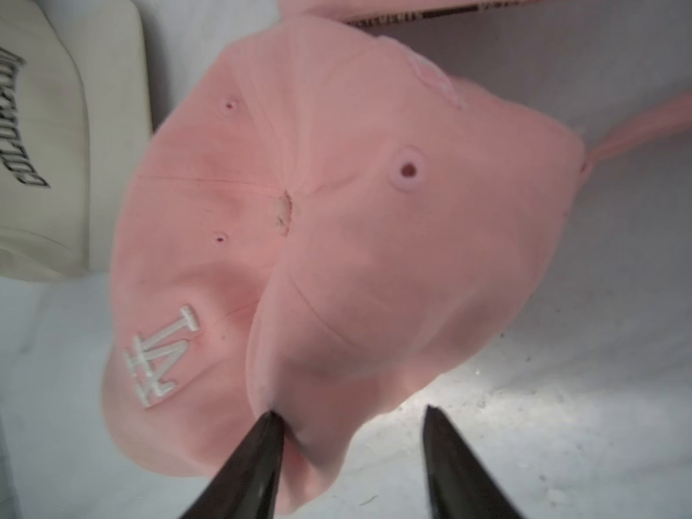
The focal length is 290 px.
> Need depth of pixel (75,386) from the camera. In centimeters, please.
29.6 centimeters.
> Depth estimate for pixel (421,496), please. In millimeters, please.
142 millimeters.
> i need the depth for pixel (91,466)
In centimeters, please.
29.6 centimeters.
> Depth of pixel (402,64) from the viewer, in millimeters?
76 millimeters.
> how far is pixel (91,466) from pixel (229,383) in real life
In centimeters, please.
30.3 centimeters.
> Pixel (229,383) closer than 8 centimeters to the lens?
No.
